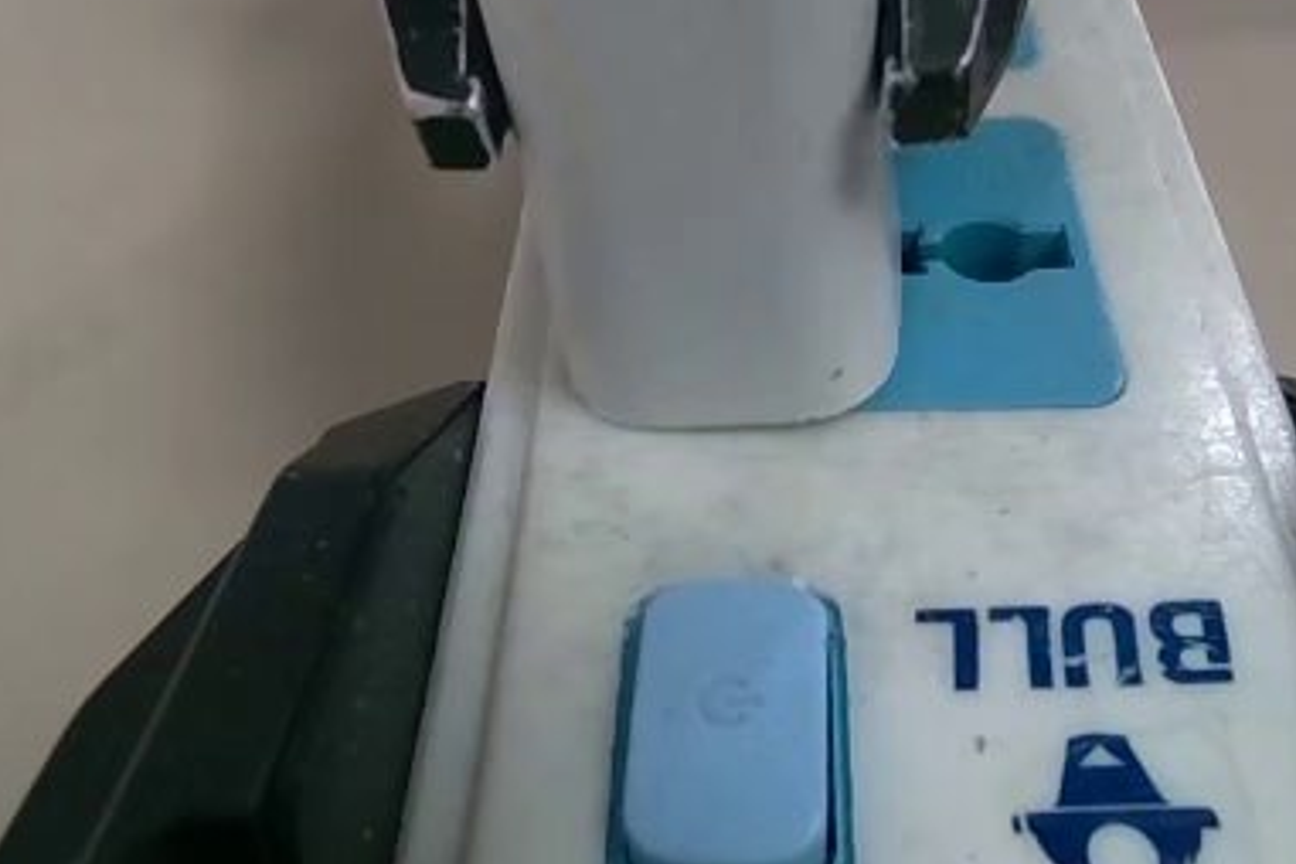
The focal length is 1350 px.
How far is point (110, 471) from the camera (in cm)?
12.4
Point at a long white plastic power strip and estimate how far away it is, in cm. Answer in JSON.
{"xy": [1148, 535], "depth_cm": 8.3}
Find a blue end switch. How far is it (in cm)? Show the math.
Pixel: (729, 746)
Edges: (627, 741), (831, 741)
Span in pixels = 831 - 627 = 204 px
Real span ~ 1.1 cm
Distance from the camera = focal length * real span / span in pixels = 1350 * 1.1 / 204 = 7.3 cm
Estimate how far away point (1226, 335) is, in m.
0.096
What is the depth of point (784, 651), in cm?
7.5
